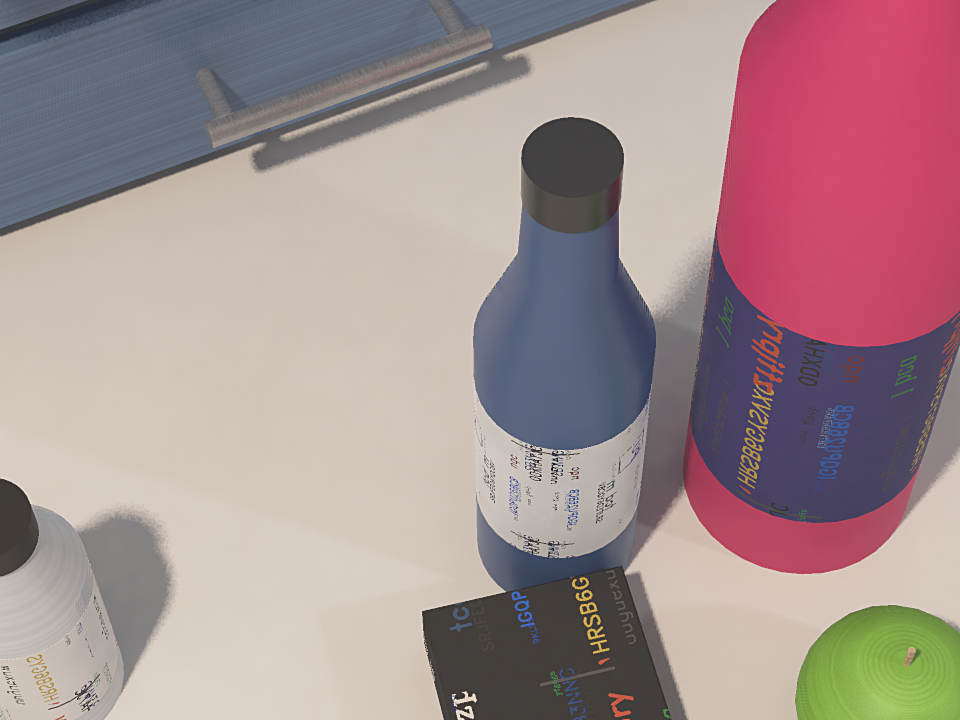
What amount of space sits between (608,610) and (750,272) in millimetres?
154

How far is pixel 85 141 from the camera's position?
2.812 ft

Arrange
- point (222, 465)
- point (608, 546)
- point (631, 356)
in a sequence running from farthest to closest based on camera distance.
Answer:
point (222, 465) > point (608, 546) > point (631, 356)

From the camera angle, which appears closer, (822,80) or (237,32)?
(822,80)

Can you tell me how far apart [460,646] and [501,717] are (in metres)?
0.031

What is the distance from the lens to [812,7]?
1.967 ft

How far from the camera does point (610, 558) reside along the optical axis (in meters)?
0.773

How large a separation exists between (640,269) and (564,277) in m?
0.242

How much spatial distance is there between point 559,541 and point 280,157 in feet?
0.821

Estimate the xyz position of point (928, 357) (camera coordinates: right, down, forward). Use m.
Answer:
(0.146, -0.001, 0.686)

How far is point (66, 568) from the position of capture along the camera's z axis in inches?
27.47

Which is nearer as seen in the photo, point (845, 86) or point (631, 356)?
point (845, 86)

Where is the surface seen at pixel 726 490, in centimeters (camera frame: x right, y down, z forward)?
(9.0, 4.8, 77.4)

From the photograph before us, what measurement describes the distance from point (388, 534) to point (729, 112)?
0.253 meters

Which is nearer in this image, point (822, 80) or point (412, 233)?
point (822, 80)

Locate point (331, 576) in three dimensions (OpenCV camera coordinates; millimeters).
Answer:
(-56, 82, 799)

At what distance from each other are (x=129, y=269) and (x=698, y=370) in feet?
0.846

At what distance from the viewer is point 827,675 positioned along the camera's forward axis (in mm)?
718

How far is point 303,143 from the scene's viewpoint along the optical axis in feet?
3.001

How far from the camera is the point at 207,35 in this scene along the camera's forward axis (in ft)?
2.756

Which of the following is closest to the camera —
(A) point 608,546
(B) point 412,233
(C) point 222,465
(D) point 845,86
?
(D) point 845,86

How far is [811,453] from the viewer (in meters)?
0.725

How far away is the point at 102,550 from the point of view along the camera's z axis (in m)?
0.806
